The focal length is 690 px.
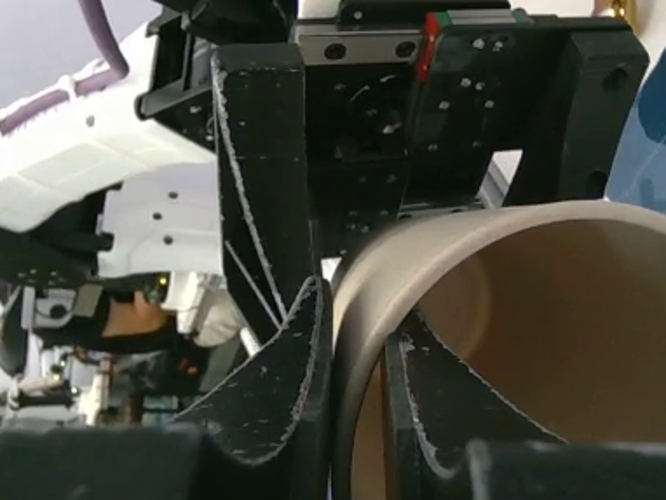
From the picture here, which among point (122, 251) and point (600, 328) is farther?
point (122, 251)

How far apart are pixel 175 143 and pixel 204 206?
184 mm

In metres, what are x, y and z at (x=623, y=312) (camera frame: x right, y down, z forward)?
(0.068, 0.015, 0.158)

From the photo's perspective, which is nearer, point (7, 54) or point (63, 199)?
point (63, 199)

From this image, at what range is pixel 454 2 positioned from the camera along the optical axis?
18.1cm

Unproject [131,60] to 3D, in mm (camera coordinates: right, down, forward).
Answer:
(-100, -95, 343)

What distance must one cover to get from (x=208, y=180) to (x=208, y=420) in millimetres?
460

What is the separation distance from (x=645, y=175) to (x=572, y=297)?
1.135 ft

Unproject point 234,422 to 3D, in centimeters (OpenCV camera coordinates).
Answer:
(-1.1, 1.9, 7.9)

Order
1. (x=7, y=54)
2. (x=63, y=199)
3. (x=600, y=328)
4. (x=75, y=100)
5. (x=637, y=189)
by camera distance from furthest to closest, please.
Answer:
(x=7, y=54) > (x=637, y=189) > (x=63, y=199) > (x=75, y=100) > (x=600, y=328)

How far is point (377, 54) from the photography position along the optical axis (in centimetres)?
18.4

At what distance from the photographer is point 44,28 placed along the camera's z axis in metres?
0.780

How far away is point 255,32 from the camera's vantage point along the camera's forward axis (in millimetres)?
266

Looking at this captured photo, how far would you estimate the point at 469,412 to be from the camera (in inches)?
3.19

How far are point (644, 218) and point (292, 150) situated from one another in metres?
0.089

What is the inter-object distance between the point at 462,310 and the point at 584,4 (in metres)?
0.448

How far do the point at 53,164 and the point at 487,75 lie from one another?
27.0 centimetres

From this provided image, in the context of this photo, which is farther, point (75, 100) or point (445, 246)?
point (75, 100)

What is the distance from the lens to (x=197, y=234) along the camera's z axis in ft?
1.711

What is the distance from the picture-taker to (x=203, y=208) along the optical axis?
52.3 centimetres

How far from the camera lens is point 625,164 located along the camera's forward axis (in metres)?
0.490

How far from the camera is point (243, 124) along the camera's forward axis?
0.556 ft

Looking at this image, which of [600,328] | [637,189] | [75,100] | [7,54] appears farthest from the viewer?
[7,54]
